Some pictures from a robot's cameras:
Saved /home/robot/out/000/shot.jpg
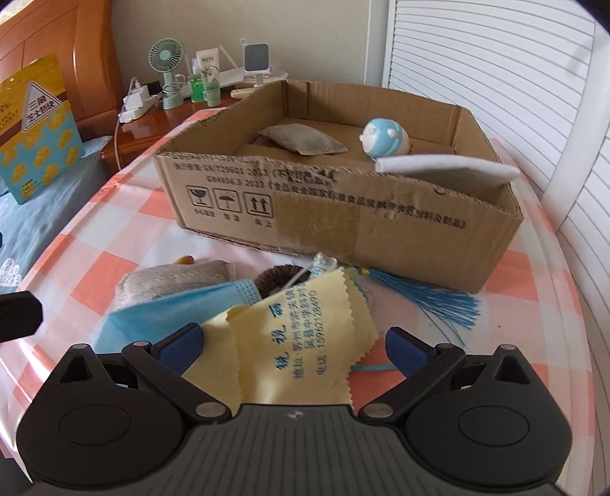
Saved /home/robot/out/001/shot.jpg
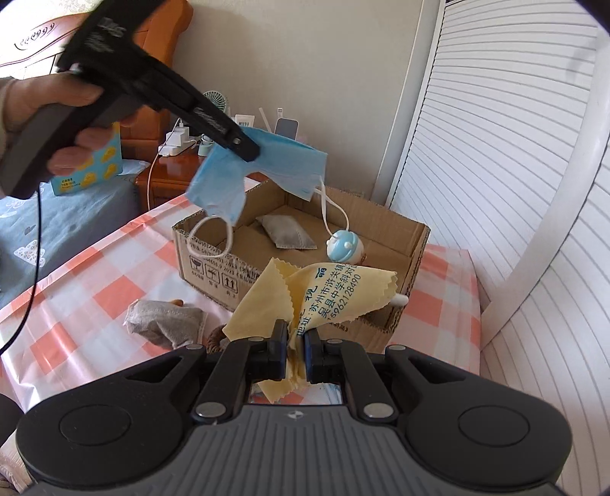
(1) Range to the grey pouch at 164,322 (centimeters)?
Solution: approximately 25.7 cm
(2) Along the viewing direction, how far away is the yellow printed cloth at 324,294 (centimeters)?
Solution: approximately 13.5 cm
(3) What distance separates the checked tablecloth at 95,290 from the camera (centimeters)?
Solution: approximately 30.2 cm
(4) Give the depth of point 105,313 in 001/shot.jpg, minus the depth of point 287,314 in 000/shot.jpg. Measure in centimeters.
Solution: 14.0 cm
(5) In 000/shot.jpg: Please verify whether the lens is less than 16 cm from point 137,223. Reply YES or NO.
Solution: NO
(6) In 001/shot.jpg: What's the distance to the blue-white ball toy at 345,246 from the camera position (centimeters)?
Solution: approximately 35.5 cm
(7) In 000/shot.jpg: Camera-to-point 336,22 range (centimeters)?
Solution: approximately 66.5 cm
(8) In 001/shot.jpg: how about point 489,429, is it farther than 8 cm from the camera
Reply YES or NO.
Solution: NO
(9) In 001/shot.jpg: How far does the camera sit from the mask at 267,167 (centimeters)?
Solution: approximately 25.5 cm
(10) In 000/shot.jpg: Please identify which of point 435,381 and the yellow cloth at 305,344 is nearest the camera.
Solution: point 435,381
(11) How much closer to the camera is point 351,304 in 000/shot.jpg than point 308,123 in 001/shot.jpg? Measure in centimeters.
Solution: 80.6 cm
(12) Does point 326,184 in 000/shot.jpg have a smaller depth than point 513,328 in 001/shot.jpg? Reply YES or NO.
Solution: YES
